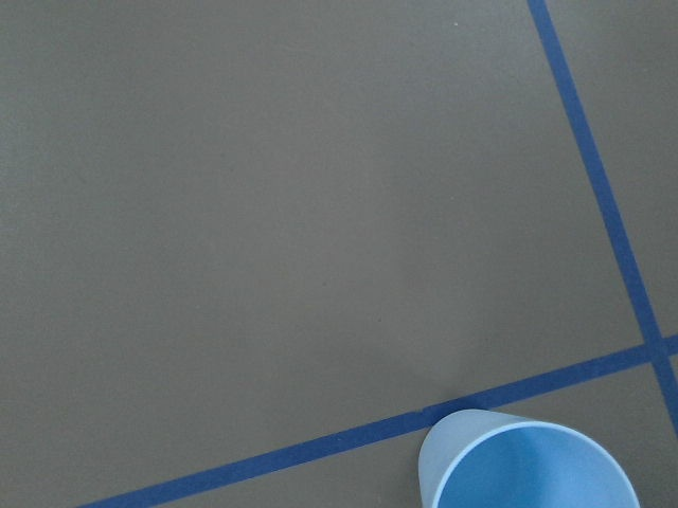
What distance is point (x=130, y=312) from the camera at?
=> approximately 26.6 centimeters
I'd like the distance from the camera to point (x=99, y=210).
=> approximately 27.2 centimeters
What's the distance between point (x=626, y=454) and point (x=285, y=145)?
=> approximately 24.9 centimeters
